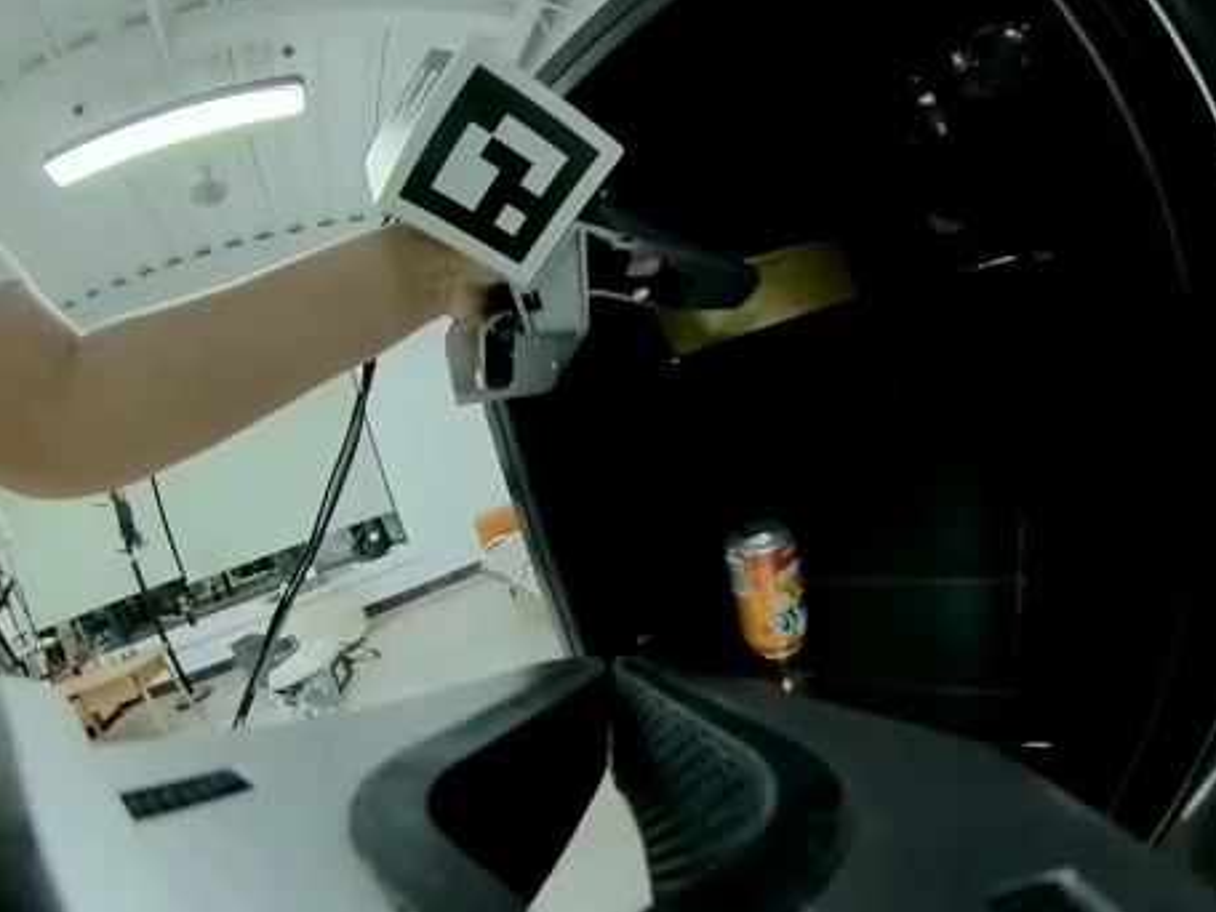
For the can, the width is 5.7 cm.
